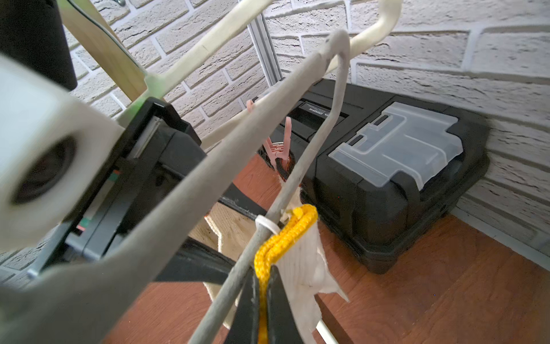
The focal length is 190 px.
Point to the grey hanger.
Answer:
(208, 184)

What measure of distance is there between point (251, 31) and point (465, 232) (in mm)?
636

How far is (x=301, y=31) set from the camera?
0.451m

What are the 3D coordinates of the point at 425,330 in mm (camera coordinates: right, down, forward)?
(211, 197, 253)

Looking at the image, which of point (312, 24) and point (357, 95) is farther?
point (312, 24)

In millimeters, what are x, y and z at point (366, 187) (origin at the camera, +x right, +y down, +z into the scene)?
(116, 20, 219)

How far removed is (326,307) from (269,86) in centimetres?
58.9

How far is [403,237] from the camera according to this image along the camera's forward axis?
0.766ft

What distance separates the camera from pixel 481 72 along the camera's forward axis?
0.208 metres

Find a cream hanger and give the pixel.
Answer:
(211,43)

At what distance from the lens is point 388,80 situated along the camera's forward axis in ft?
0.985

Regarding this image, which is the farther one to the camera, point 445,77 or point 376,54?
point 376,54

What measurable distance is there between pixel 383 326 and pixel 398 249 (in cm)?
12.1

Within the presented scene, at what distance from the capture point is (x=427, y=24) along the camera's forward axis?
225 millimetres

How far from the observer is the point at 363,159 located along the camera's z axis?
24.4 cm

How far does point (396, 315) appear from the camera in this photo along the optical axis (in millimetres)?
272

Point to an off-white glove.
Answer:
(300, 268)

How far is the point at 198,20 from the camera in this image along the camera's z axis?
49.3 cm

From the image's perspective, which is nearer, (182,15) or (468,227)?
(468,227)

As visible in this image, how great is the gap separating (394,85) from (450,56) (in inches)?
2.94
